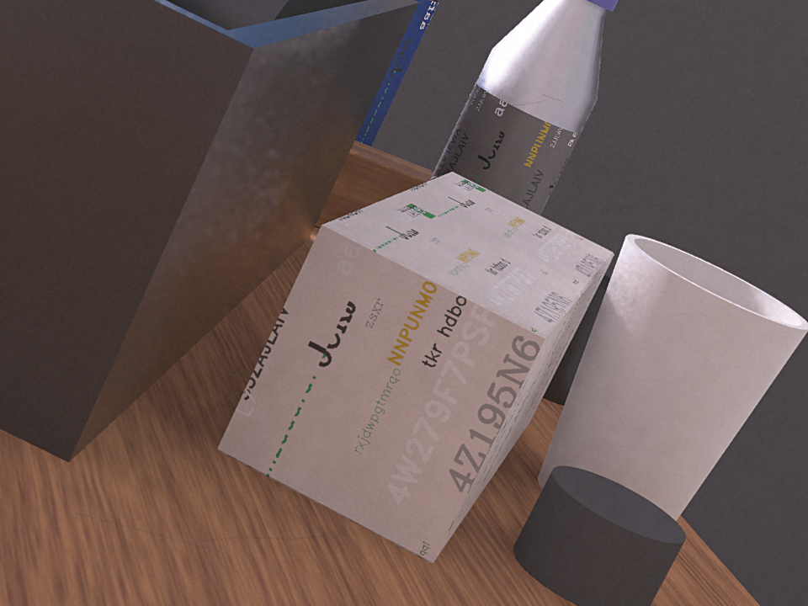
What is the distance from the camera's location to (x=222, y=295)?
2.200ft

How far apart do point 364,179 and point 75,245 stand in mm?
436

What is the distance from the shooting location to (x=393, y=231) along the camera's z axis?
1.928 ft

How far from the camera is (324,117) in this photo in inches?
28.25

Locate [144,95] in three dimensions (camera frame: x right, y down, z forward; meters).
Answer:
(-0.066, -0.053, 0.490)

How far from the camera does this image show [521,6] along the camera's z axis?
3.091 m

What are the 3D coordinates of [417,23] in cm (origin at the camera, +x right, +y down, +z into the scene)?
(0.7, -13.9, 96.3)

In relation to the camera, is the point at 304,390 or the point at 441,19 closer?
the point at 304,390

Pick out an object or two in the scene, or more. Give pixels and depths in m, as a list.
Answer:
- cap [598, 541]: 0.581 m

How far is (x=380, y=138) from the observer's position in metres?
3.164

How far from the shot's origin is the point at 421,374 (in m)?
0.554

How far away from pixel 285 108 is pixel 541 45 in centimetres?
27.0

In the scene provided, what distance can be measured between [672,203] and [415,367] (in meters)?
2.581

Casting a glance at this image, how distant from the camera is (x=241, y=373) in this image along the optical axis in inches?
25.71

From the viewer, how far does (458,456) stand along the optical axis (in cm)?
55.5

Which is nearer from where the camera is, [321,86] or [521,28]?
[321,86]

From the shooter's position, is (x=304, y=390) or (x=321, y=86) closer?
(x=304, y=390)

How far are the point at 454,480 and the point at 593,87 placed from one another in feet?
1.116
